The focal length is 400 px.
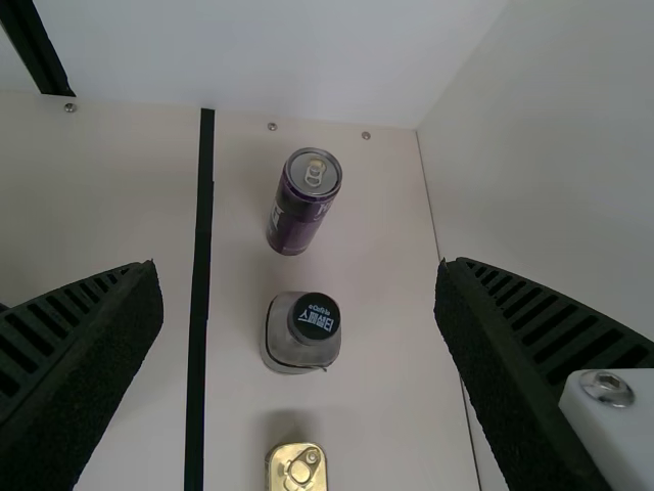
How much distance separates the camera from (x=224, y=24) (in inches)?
17.09

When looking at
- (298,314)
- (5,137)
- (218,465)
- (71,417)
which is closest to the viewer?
(71,417)

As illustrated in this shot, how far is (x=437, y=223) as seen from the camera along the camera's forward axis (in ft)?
1.860

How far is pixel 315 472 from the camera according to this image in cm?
37.4

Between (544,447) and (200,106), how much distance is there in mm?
570

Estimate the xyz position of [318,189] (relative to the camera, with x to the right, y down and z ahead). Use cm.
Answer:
(-0.9, -5.1, 37.2)

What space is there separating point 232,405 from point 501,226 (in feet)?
1.148

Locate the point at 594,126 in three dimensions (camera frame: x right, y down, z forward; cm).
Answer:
(22.6, -10.0, 33.7)

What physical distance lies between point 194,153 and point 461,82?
0.358 meters

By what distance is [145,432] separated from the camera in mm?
393

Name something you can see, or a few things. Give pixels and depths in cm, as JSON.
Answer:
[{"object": "can", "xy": [302, 203], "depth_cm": 37.5}]

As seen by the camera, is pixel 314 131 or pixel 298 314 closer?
pixel 298 314

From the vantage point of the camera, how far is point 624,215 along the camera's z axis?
312 mm

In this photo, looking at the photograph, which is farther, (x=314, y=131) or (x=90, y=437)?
(x=314, y=131)

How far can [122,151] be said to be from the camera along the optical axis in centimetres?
49.8

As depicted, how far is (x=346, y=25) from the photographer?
449 mm

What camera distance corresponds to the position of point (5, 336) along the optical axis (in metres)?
0.071

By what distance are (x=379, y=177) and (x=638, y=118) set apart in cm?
32.1
